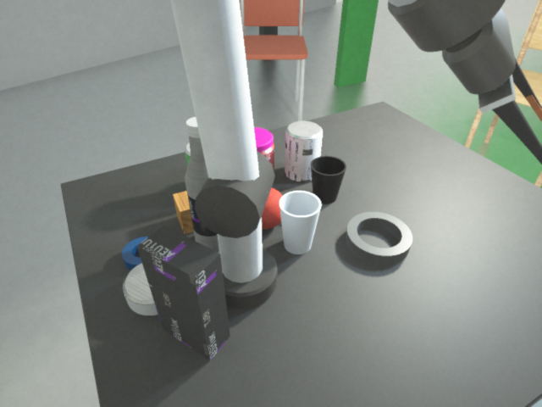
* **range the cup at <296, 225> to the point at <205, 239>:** 0.155 m
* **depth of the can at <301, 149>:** 0.756 m
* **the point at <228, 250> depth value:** 0.519 m
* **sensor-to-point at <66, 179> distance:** 2.062 m
